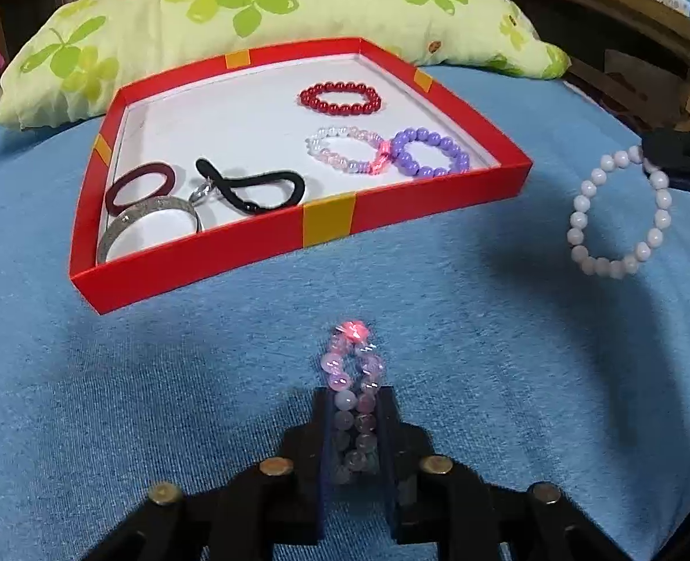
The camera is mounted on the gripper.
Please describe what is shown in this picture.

A gripper holds a beaded bracelet above a blue cloth, with a red-rimmed tray of bracelets and bands behind it and a white beaded bracelet held at the right.

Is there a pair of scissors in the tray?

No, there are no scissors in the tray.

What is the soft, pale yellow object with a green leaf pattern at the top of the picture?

A pillow or cushion

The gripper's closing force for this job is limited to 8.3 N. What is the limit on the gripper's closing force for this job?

8.3 N

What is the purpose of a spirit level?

A spirit level is used to check whether a surface is horizontal or vertical.

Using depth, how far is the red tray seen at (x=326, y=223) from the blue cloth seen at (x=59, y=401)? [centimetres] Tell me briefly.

Close to 15.4 cm.

